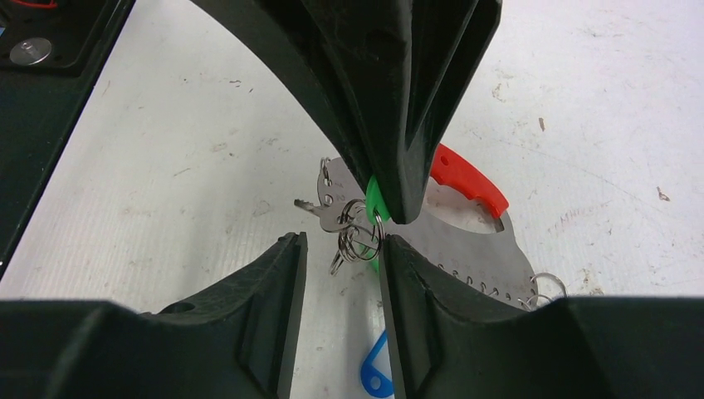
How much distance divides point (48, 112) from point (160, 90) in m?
0.08

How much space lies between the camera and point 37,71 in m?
0.28

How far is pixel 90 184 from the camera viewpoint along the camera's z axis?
239mm

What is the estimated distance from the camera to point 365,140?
0.10 meters

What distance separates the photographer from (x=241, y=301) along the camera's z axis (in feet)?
0.25

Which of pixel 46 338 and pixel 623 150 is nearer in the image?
pixel 46 338

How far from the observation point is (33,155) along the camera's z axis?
24.6 centimetres

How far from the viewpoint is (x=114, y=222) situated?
227 millimetres

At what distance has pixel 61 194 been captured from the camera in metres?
0.23

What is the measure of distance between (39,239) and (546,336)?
0.28 m

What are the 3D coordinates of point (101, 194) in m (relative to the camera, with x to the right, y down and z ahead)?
(-0.163, -0.003, 0.235)

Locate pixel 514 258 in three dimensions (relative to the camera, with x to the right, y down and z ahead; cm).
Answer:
(10.2, 3.7, 22.2)

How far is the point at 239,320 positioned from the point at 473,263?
184 millimetres

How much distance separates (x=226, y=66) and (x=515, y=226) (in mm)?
249

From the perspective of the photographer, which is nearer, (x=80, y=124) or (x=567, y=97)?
(x=80, y=124)

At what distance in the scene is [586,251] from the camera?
226mm

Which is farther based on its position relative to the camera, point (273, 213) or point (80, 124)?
point (80, 124)

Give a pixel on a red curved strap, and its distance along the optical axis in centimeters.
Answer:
(469,178), 23.9 centimeters
